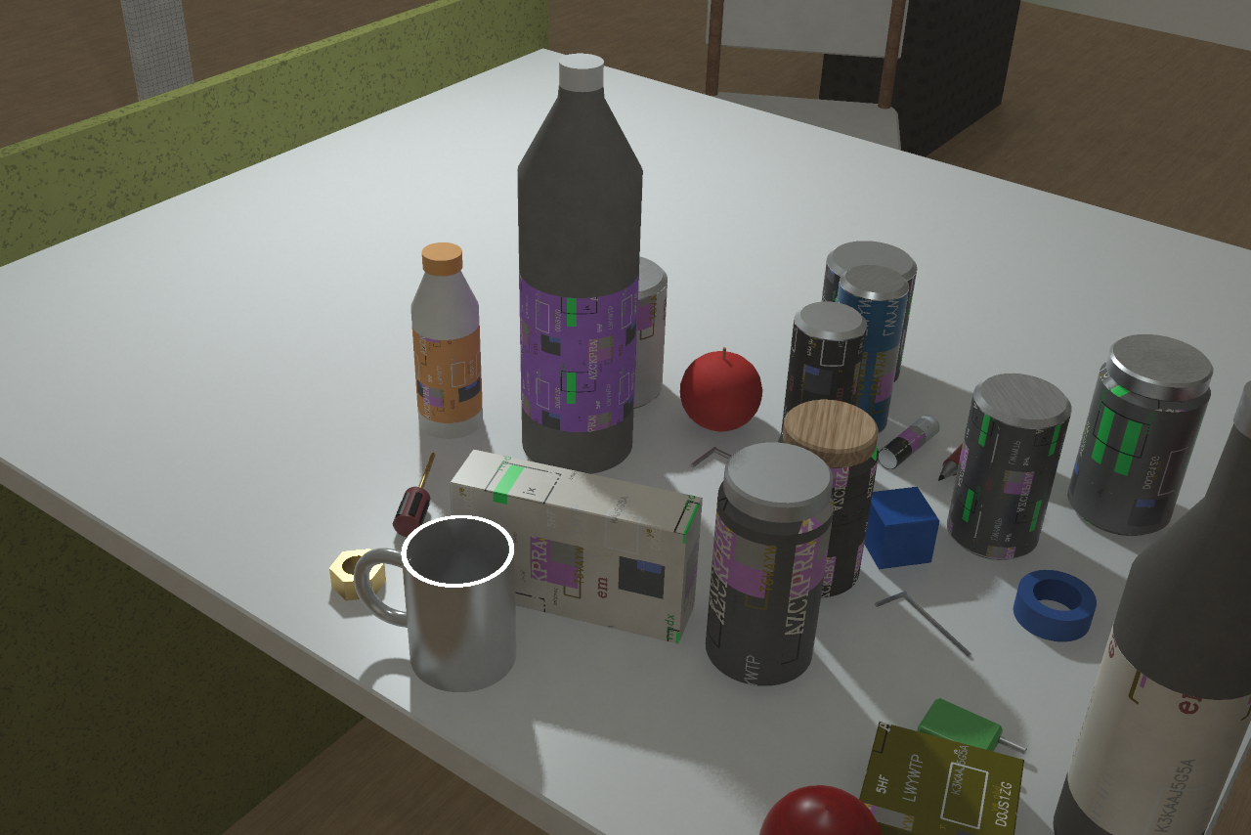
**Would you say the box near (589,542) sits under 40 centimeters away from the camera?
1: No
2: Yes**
1

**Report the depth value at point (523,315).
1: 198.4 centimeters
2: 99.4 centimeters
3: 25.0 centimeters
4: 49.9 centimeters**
2

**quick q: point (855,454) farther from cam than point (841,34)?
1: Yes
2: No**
2

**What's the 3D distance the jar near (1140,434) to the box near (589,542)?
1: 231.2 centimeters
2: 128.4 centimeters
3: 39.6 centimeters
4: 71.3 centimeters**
3

